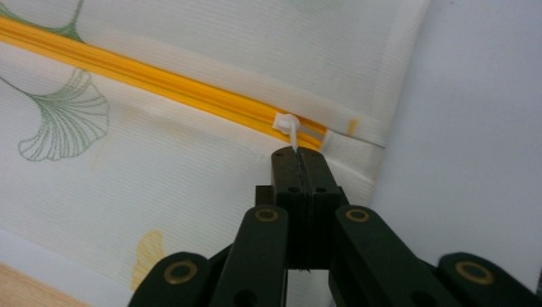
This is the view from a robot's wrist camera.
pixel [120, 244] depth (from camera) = 14.9 centimeters
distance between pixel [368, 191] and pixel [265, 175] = 4.4 centimeters
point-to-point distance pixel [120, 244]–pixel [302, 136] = 11.4 centimeters
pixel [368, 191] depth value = 11.6 centimeters
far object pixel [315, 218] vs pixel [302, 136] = pixel [302, 136]
